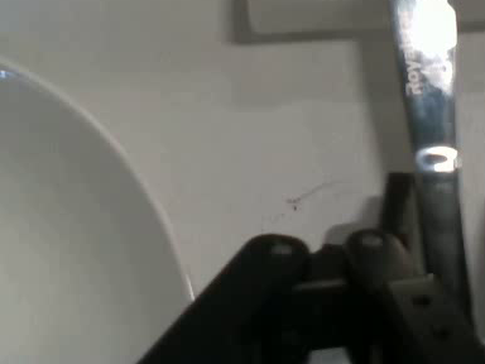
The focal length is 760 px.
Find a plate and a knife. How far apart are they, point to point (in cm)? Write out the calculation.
Plate: at (51, 281), depth: about 19.2 cm
Knife: at (421, 10), depth: about 21.5 cm
Gap in the image plane: about 11.9 cm
Depth gap = 21.5 - 19.2 = 2.3 cm
Distance = sqrt(gap in the image plane^2 + depth gap^2) = sqrt(11.9^2 + 2.3^2) = 12.1 cm
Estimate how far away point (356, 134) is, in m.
0.22
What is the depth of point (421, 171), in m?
0.21
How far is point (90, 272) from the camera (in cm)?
19.0
